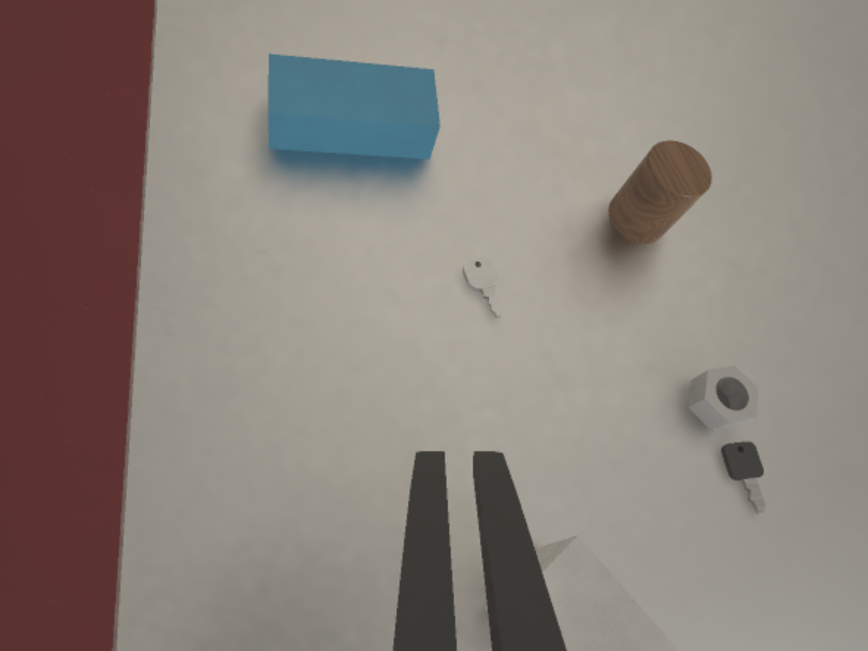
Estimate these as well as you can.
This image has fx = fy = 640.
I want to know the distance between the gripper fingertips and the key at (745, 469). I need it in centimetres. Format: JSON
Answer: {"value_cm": 26.8}
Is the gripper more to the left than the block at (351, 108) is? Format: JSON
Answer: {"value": false}
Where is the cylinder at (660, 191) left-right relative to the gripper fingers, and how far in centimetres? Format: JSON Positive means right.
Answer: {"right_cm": 12.9}
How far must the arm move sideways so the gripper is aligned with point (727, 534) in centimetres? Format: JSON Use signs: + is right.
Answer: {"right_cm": 15.7}
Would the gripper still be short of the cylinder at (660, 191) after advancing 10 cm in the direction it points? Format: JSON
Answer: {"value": true}
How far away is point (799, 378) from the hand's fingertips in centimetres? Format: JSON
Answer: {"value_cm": 32.7}
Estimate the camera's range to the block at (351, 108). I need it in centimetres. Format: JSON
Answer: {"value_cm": 37.5}
